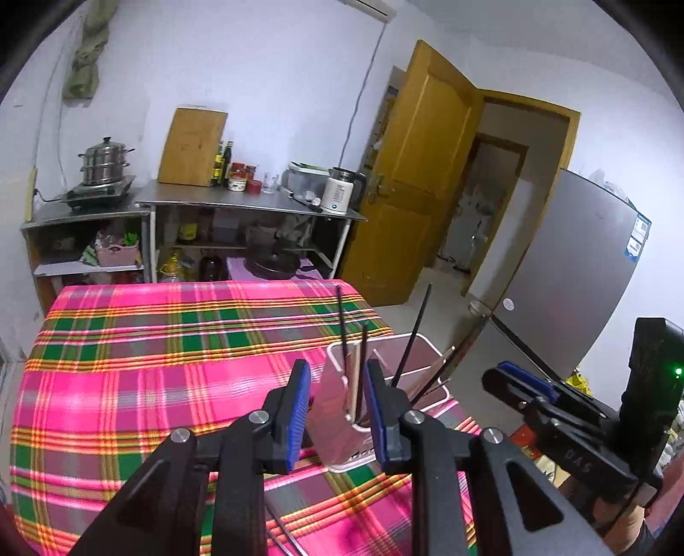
In camera coordinates, point 153,391 has a depth of 0.286 m.
The additional distance from the camera to point 377,326, beyond point 391,347, is 0.254 m.
The estimated depth of point 334,348 from the camera is 0.286 m.
The depth of point 242,158 exceeds that of point 425,441 by 1.253 m.
Along the camera's viewing axis, point 458,111 is 1.358 m out.
